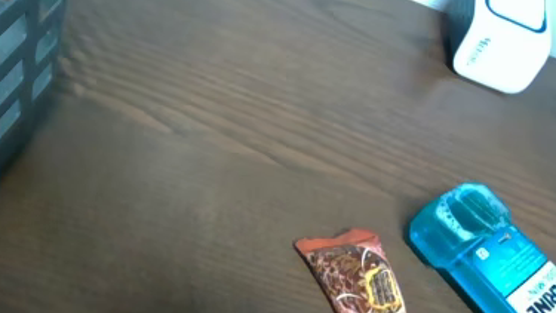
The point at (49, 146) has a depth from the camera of 10.8 inches.
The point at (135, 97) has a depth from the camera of 12.7 inches.
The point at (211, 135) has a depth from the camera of 12.6 inches.
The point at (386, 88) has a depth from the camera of 17.1 inches.
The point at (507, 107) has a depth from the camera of 19.2 inches.
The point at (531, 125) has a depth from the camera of 18.9 inches.
